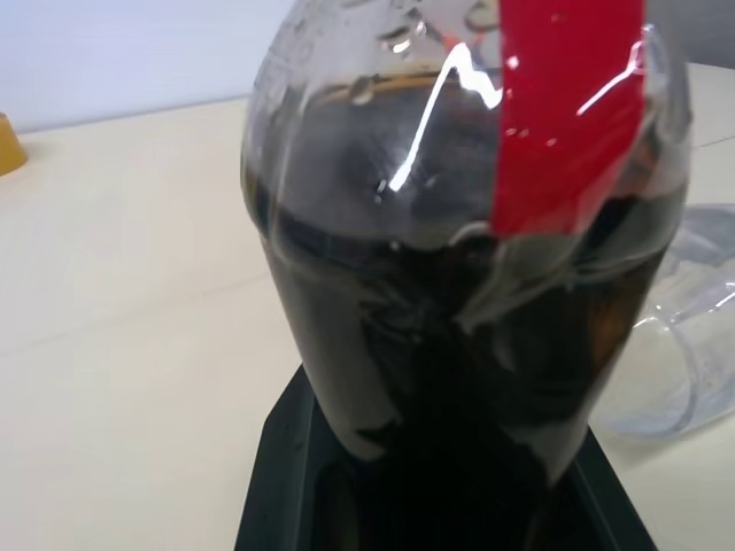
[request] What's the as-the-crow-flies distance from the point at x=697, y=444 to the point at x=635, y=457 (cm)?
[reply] 2.5 centimetres
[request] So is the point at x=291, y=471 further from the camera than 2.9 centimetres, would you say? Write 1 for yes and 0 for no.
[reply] 1
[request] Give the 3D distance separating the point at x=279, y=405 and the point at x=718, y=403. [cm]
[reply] 19.2 centimetres
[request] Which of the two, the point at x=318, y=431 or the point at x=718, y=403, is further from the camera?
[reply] the point at x=718, y=403
